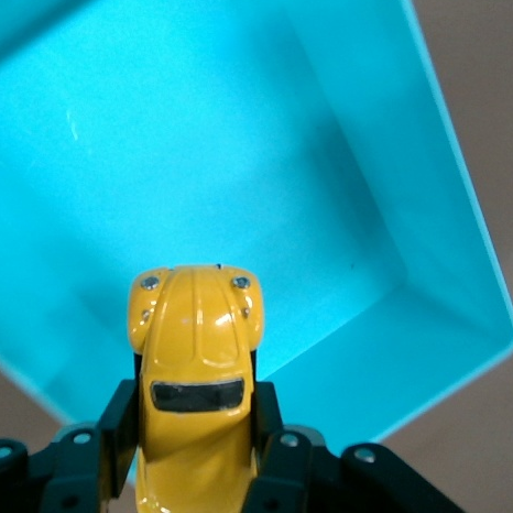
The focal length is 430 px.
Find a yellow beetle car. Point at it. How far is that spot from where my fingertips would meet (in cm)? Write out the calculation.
Where the fingertips would meet: pixel (199, 405), depth ≈ 16.4 cm
Yellow beetle car: pixel (196, 315), depth ≈ 13.6 cm
Forward = object depth − fingertip depth = 13.6 − 16.4 = -2.8 cm
Right of the fingertips ≈ 0.1 cm
Down from the fingertips ≈ -3.9 cm
Straight-line distance = √(forward² + right² + down²) = √((-2.8)² + 0.1² + (-3.9)²) = 4.8 cm
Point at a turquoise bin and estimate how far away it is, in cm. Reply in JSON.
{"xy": [76, 138], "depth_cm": 26.4}
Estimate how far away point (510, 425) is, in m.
0.462
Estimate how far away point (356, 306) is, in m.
0.360
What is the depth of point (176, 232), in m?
0.300
